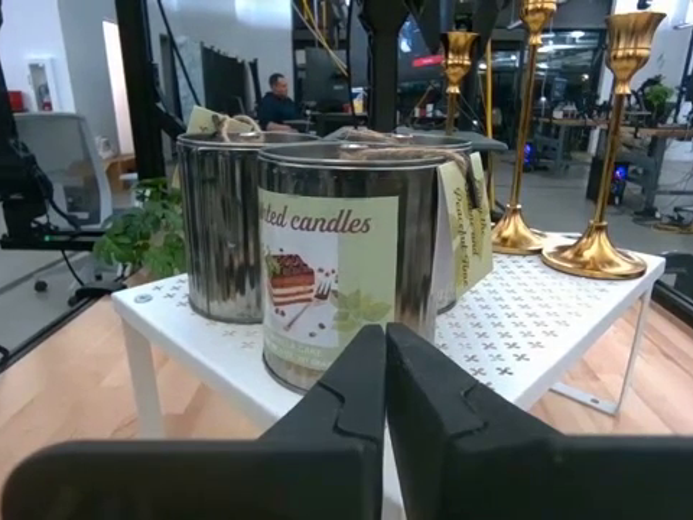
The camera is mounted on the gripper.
Out of the surface at (568, 194) and the surface at (202, 250), the one further from the camera is the surface at (568, 194).
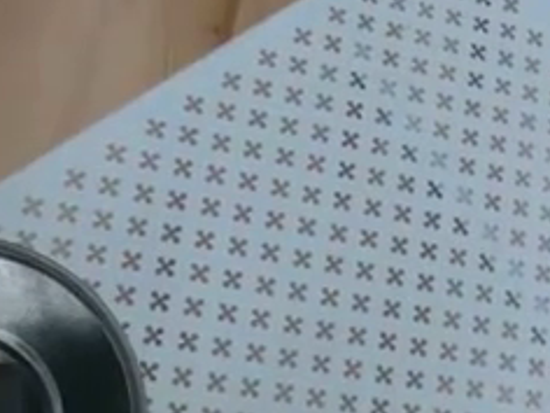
Out of the surface at (376, 393) and the surface at (94, 94), the one further from the camera is the surface at (94, 94).
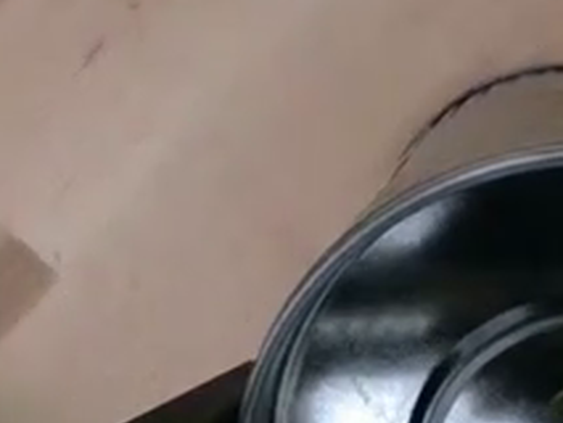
Out of the surface at (80, 400) and the surface at (500, 77), the one further from the camera is the surface at (80, 400).
